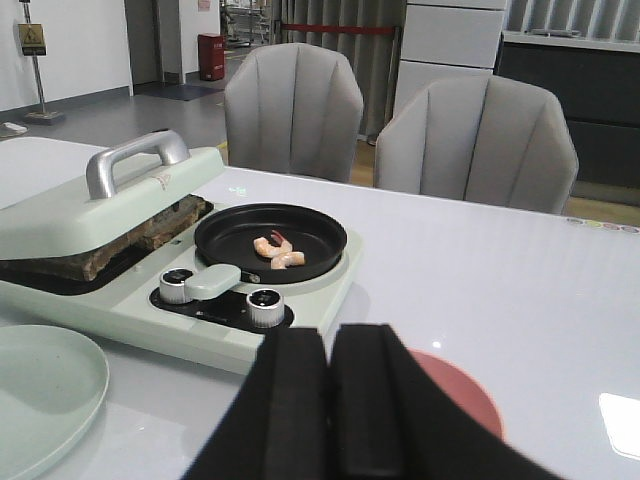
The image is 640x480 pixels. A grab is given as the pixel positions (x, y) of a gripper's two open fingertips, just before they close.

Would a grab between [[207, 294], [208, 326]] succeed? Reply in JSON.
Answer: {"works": false, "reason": "finger_hits_object"}

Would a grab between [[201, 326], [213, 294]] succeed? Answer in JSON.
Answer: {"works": false, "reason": "finger_hits_object"}

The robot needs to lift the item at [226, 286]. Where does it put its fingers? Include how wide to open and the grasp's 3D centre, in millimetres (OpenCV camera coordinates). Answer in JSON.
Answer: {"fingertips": [[177, 325], [245, 284]], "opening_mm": 79, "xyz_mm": [-88, 64, 421]}

